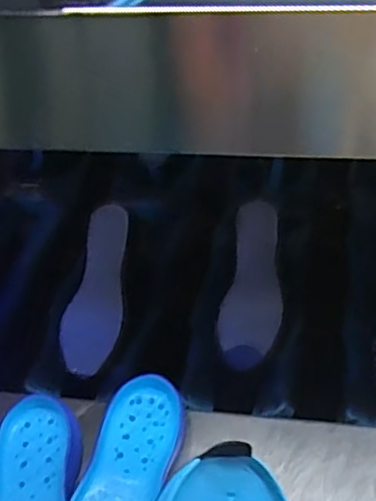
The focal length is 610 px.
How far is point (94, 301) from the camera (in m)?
0.77
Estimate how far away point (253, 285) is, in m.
0.76
